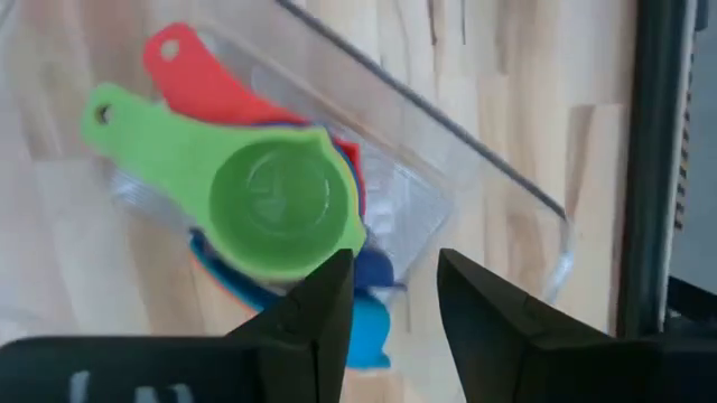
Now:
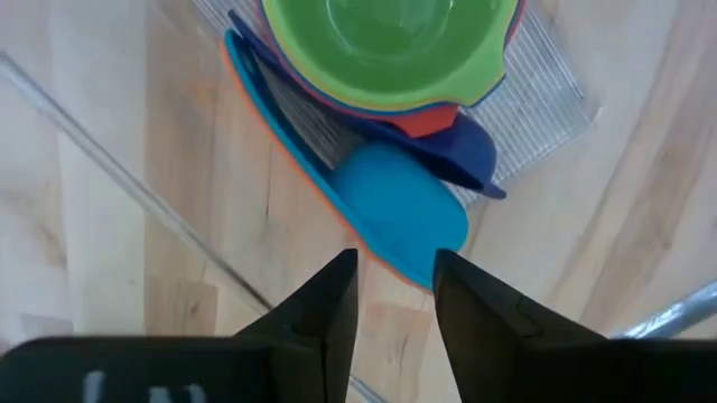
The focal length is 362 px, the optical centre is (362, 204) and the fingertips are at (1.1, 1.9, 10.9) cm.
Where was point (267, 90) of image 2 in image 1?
[223, 266]
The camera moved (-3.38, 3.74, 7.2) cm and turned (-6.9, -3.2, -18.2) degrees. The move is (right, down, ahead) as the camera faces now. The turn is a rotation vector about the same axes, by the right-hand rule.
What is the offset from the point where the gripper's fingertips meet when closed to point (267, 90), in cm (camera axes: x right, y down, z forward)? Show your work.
Match in image 1: (223, 266)
Lens distortion: small
Without the rotation = (223, 266) rotated by (6.9, 3.2, 18.2) degrees = (241, 180)
Disparity in y = 180 - 90 = 90 px
Pixels from centre = 180 - 204 = -24 px
Depth = (focal length · move down - pixels from centre · move ahead) / disparity = (362 · 3.74 - (-24) · 7.2) / 90 = (1353.88 - (-172.8)) / 90 = 1526.68 / 90 = 17.0 cm
Right of the camera = (x - centre x) · depth / focal length = (267 - 362) · 17.0 / 362 = -4.5 cm
Down from the camera = (y - centre y) · depth / focal length = (90 - 204) · 17.0 / 362 = -5.4 cm
From the fingertips = (right, down, depth) - fingertips = (-4.5, -5.4, 17.0) - (1.1, 1.9, 10.9) = (-5.6, -7.3, 6.1) cm
Would the fingertips close on that exact spot? no
